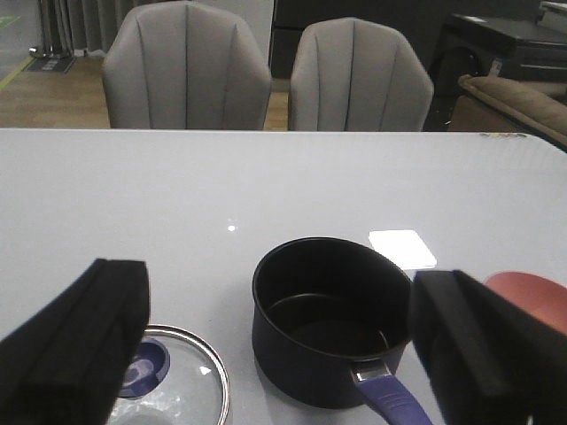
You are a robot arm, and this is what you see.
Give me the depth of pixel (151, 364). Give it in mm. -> about 389 mm
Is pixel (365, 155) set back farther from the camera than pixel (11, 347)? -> yes
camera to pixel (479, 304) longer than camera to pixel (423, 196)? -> no
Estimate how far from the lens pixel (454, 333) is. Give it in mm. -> about 85 mm
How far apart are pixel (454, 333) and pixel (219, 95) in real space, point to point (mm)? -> about 1350 mm
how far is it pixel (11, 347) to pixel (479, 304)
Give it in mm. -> about 89 mm
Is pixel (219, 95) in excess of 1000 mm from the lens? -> yes
